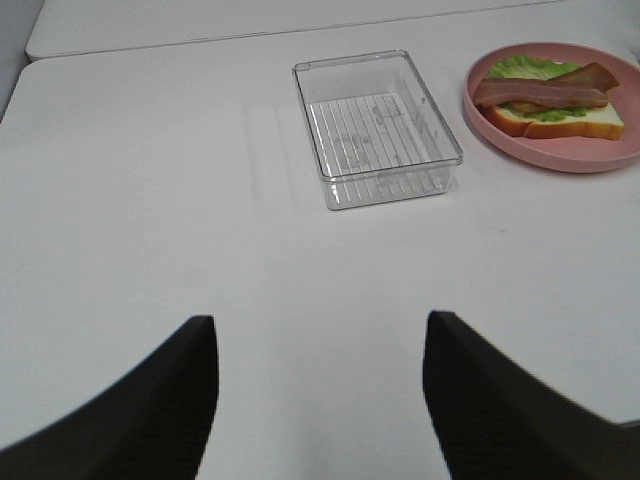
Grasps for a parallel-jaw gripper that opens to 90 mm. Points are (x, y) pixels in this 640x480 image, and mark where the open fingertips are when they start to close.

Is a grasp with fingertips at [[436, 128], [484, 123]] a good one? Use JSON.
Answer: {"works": false, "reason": "finger_hits_object"}

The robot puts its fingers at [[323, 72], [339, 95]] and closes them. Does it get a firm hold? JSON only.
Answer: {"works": true}

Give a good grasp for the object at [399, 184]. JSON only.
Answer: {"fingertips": [[398, 117], [440, 102]]}

